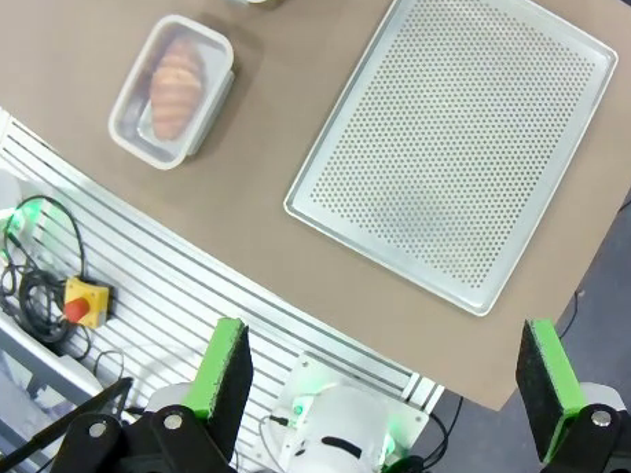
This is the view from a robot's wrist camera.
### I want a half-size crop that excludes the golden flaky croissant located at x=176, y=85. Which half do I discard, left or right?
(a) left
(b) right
(a)

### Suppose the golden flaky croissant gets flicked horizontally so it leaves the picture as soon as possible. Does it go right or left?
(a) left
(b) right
(a)

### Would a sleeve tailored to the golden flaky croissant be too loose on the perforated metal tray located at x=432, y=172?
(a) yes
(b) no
(b)

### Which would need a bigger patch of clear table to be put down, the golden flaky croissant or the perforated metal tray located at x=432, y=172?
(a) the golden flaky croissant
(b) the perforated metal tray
(b)

